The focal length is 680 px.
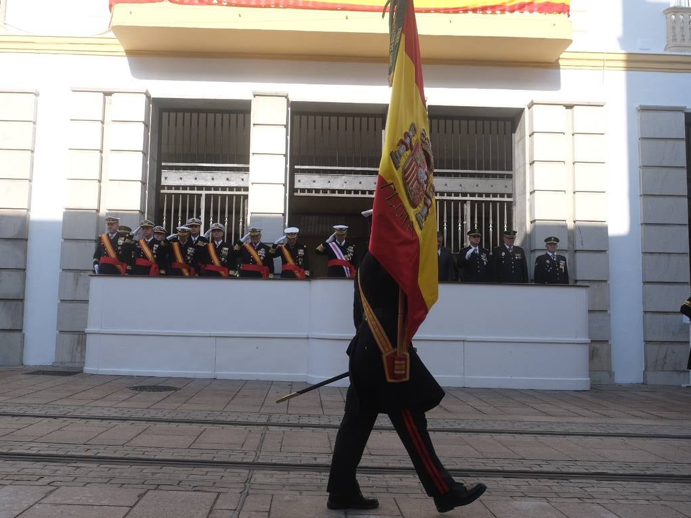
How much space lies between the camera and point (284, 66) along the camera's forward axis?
41.6 feet

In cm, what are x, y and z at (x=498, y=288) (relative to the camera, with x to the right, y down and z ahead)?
(232, 45, 1044)

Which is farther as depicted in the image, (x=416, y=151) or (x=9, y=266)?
(x=9, y=266)

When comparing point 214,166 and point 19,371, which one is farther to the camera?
point 214,166

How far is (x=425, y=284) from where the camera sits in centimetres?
414

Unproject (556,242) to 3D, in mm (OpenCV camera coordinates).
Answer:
(3598, -286, 11804)

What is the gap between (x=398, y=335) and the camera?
13.0ft

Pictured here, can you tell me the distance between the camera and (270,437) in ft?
19.8

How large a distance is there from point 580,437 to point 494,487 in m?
2.29

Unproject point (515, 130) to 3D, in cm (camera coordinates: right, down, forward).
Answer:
(331, -252, 1347)

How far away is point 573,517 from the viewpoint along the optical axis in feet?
13.2

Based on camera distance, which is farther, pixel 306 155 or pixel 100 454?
pixel 306 155

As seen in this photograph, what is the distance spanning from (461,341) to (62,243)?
7.14 m

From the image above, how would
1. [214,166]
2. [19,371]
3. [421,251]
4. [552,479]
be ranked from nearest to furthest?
[421,251] → [552,479] → [19,371] → [214,166]

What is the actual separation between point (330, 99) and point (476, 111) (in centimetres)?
284

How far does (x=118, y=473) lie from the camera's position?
15.2 ft

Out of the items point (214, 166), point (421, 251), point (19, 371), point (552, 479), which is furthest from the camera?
point (214, 166)

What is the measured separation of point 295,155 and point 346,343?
5111mm

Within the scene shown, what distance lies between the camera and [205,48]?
1239 centimetres

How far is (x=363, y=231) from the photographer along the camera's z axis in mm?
17615

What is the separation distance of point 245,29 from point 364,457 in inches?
336

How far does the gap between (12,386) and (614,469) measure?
24.3 ft

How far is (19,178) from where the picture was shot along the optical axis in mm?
12010
